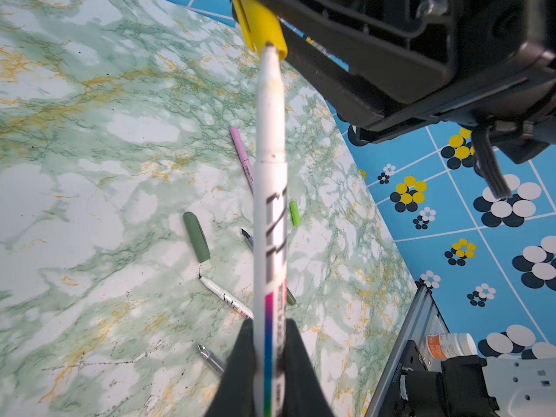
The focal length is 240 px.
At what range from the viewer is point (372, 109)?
0.111 m

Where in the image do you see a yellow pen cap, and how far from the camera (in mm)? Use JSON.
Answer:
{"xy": [259, 22], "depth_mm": 83}

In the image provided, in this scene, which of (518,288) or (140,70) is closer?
(140,70)

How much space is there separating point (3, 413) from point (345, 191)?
22.49 inches

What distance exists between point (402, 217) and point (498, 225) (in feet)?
0.651

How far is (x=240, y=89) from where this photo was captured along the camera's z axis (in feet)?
1.486

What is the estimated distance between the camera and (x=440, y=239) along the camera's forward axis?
664 millimetres

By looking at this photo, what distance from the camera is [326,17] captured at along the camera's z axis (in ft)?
0.270

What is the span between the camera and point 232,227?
0.334m

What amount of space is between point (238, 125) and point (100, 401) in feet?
1.181

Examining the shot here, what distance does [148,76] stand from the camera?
0.320m

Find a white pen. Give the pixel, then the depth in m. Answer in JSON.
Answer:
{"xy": [269, 199], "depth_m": 0.066}

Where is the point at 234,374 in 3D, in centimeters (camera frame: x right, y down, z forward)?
(-1.2, 4.2, 6.9)

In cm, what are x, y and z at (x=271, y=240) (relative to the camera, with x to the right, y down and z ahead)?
(-0.2, 0.8, 6.8)

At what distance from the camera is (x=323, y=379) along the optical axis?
0.354 meters

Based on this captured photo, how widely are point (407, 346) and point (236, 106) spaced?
549 mm

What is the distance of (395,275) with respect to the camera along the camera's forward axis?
0.614m

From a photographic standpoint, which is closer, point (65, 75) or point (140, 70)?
point (65, 75)

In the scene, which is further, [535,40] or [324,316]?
[324,316]
